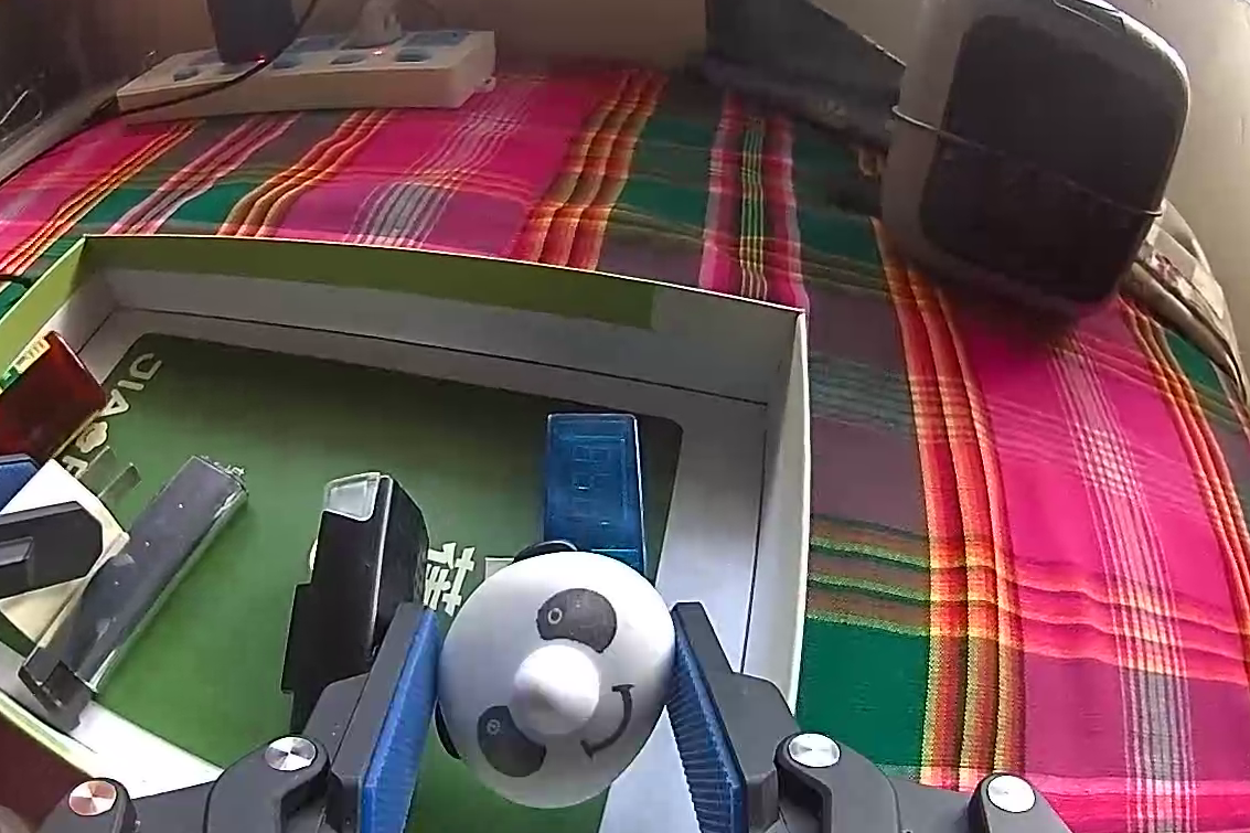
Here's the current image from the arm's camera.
- distance from the panda figurine at (556, 655) to the plaid cloth at (1058, 580)?
- 0.150 meters
- Would you say the panda figurine at (556, 655) is wider than 0.016 meters?
- yes
- Please compare the panda figurine at (556, 655) and the plaid cloth at (1058, 580) and say which is nearer to the camera.
- the panda figurine
